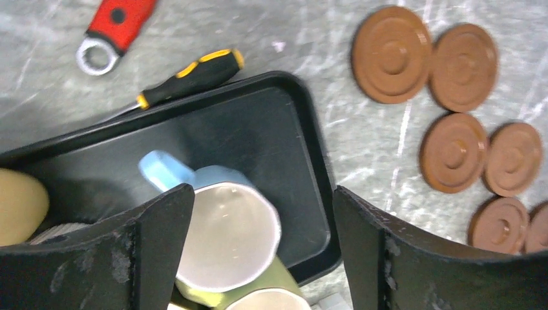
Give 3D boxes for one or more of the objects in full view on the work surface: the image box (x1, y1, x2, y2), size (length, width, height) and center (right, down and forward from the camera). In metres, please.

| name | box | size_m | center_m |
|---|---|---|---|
| black yellow screwdriver | [101, 49, 244, 122] | [0.137, 0.028, 0.028] | [-0.094, -0.062, 0.266] |

